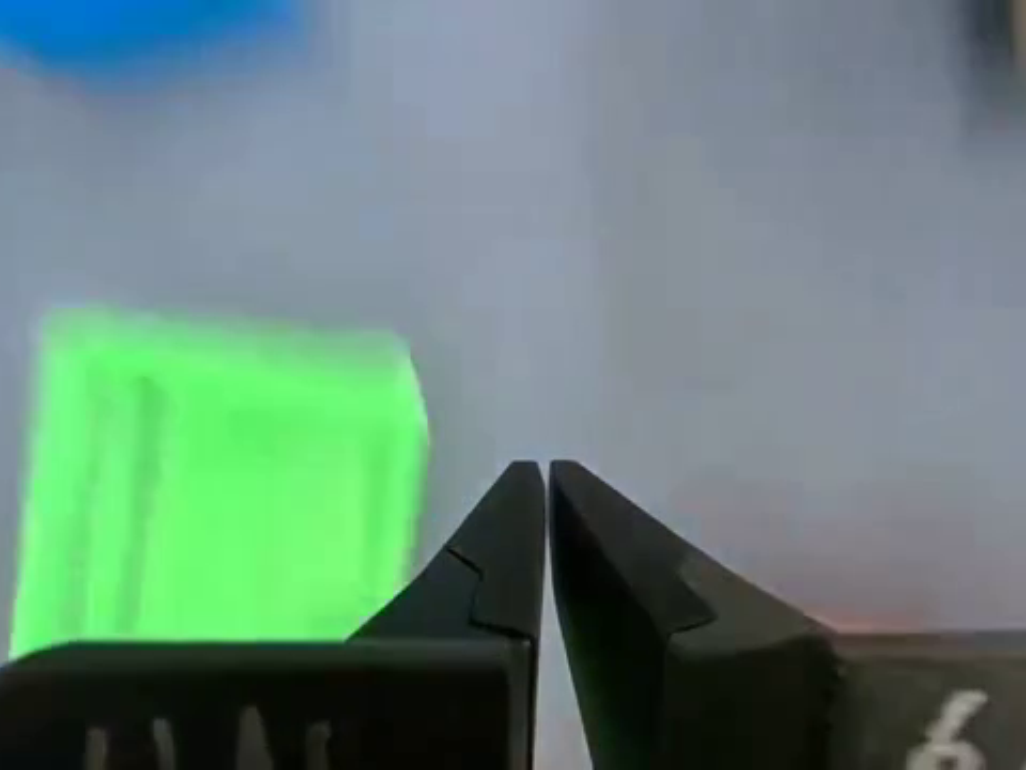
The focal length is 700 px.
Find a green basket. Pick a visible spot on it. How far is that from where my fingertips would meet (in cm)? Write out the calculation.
Where the fingertips would meet: pixel (559, 497), depth ≈ 10.9 cm
Green basket: pixel (231, 439), depth ≈ 26.0 cm
Forward = object depth - fingertip depth = 26.0 - 10.9 = 15.1 cm
Right of the fingertips ≈ -10.8 cm
Down from the fingertips ≈ 0.4 cm
Straight-line distance = √(forward² + right² + down²) = √(15.1² + (-10.8)² + 0.4²) = 18.6 cm
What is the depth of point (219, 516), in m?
0.261
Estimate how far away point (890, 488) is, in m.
0.241
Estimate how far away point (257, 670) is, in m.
0.035
